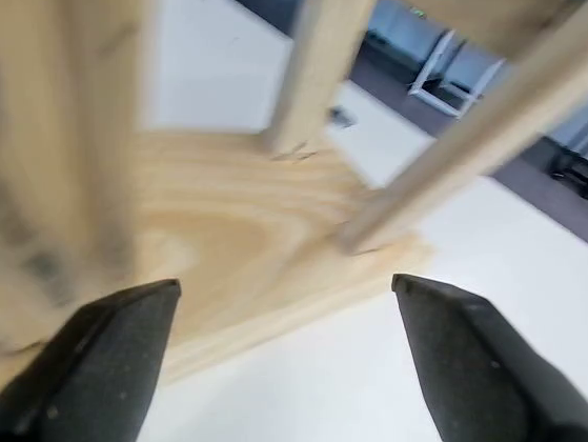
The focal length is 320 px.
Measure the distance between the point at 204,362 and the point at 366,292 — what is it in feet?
0.327

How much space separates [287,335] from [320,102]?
0.170m

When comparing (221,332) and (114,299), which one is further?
(221,332)

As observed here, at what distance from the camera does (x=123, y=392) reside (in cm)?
6.6

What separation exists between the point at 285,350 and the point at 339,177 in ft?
0.511

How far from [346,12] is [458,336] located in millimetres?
192

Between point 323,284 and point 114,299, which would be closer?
point 114,299

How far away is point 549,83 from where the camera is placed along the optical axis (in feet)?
0.318

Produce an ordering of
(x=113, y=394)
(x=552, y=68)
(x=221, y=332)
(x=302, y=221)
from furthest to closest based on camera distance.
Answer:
(x=302, y=221), (x=221, y=332), (x=552, y=68), (x=113, y=394)

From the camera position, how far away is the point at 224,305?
154 millimetres

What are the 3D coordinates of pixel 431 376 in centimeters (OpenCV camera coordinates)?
(3.4, 3.8, 7.5)

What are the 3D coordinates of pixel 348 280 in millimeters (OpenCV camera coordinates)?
(33, 36, 189)

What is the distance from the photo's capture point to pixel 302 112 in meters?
0.241

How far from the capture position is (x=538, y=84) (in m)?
0.099

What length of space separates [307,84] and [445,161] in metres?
0.126

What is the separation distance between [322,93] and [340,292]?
143 millimetres

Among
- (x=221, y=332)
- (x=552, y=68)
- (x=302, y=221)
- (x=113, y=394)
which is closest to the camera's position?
(x=113, y=394)

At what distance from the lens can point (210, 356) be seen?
136mm

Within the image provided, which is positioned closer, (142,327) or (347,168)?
(142,327)

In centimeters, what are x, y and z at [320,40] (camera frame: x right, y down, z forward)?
(1.6, -10.8, 20.3)

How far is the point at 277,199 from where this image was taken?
0.723 feet

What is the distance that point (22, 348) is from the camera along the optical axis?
0.369 feet

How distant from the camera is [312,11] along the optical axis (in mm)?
192
